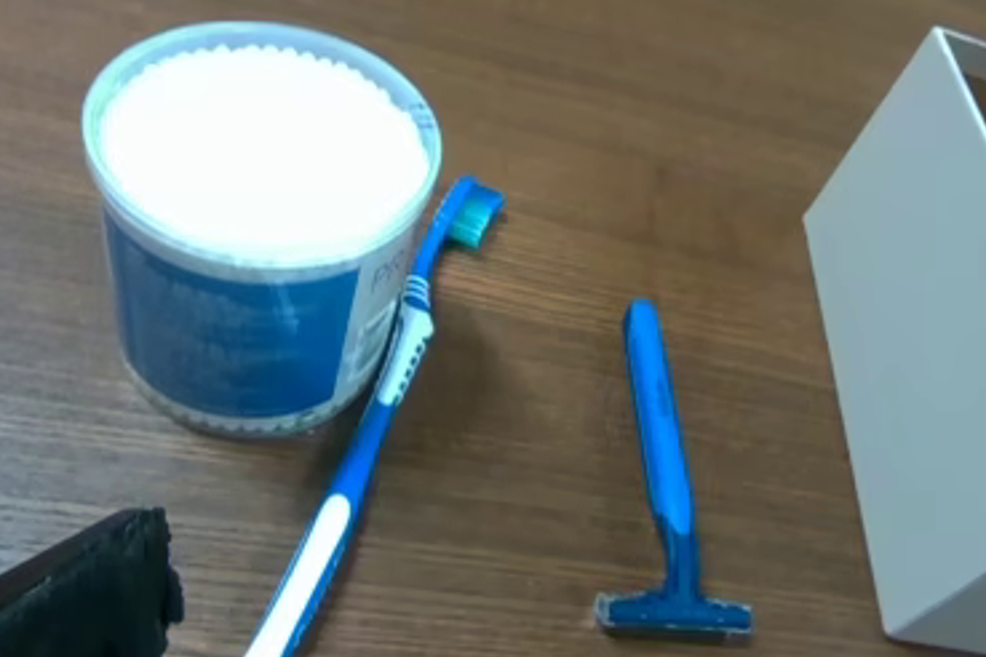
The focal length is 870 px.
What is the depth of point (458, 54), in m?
0.39
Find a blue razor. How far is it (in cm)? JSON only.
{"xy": [666, 610], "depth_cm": 23.2}
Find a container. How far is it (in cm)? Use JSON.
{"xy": [252, 335], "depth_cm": 20.0}
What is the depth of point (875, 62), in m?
0.52
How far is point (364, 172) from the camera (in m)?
0.21
